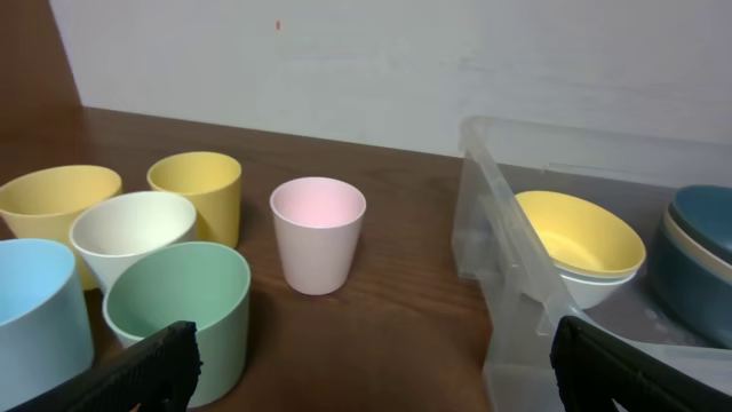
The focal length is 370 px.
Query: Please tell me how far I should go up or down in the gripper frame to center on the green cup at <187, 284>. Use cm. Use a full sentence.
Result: For the arm to point straight at the green cup at <187, 284>, its up/down shift in the tool frame is 8.8 centimeters down.
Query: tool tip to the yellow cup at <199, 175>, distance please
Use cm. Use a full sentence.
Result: Measured at the fingertips, my distance to the yellow cup at <199, 175> is 31.9 centimeters.
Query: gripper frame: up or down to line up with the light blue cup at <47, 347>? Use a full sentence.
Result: For pointing at the light blue cup at <47, 347>, the required vertical shift in the gripper's own frame is down.
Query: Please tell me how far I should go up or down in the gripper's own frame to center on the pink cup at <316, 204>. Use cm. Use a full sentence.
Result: The TCP, moving up or down in the gripper frame to center on the pink cup at <316, 204>, needs to go 7.6 centimeters down.
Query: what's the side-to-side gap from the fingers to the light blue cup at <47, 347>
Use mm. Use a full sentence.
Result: The arm's lateral step to align the jaws with the light blue cup at <47, 347> is 184 millimeters left.
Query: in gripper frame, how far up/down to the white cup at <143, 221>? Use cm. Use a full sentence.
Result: The up/down offset of the white cup at <143, 221> from the tool axis, in the end effector's frame, is 6.8 centimeters down.
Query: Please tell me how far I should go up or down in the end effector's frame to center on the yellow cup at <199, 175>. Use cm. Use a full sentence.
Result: For the arm to point straight at the yellow cup at <199, 175>, its up/down shift in the gripper's own frame is 5.9 centimeters down.
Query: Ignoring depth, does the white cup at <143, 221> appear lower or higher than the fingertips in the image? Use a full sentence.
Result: The white cup at <143, 221> is higher in the image.
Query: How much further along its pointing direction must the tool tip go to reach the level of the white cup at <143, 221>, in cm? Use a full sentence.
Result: To be level with the white cup at <143, 221>, the gripper must still advance 18.9 centimeters.
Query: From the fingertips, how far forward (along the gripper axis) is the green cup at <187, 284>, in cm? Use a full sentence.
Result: The along-axis distance from the fingertips to the green cup at <187, 284> works out to 13.5 centimeters.
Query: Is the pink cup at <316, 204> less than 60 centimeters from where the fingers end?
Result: yes
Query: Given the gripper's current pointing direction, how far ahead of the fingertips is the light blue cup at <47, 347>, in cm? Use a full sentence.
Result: Ignoring sideways offset, the light blue cup at <47, 347> is ahead of the fingertips along the approach axis by 8.3 centimeters.
